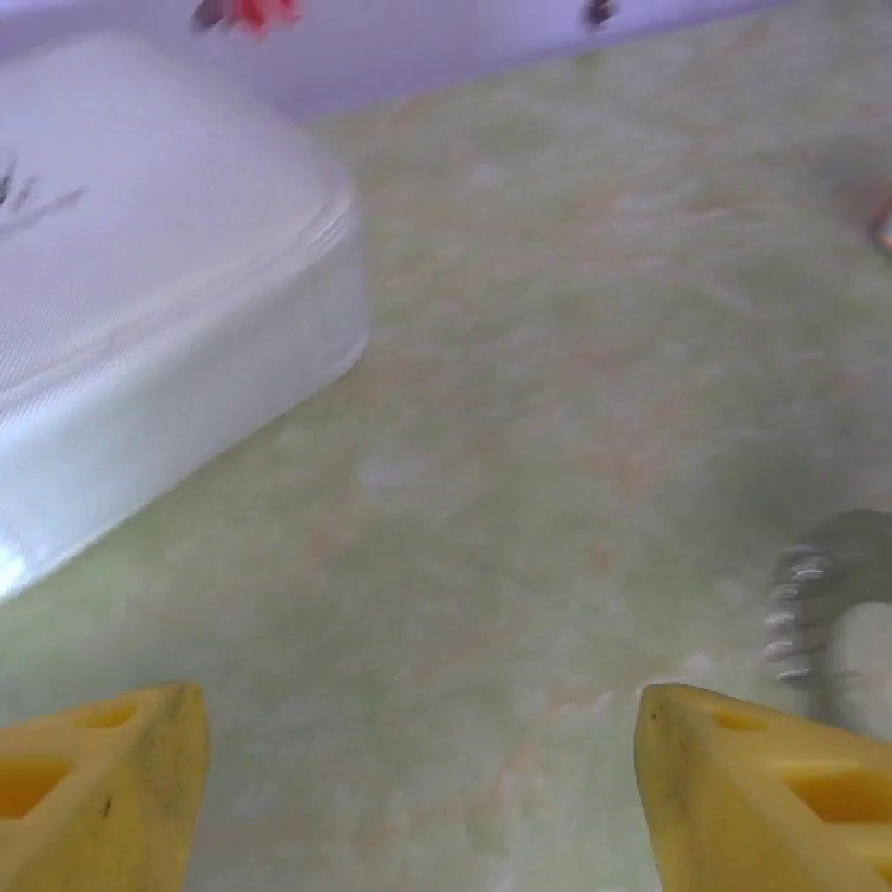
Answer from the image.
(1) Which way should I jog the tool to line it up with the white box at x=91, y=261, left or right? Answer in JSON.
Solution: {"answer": "left"}
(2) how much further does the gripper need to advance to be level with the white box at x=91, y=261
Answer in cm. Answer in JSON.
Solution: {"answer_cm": 22.1}
